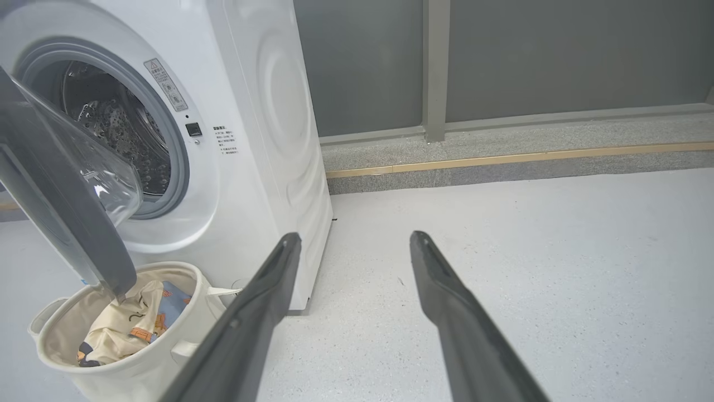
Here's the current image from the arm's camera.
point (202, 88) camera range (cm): 42.1
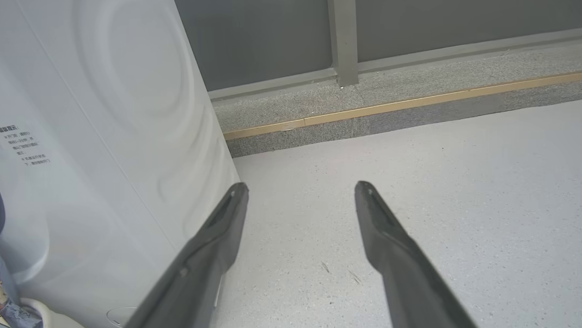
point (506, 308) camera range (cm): 47.7
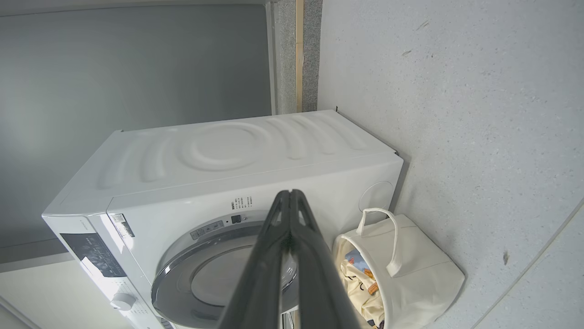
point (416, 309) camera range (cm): 47.7
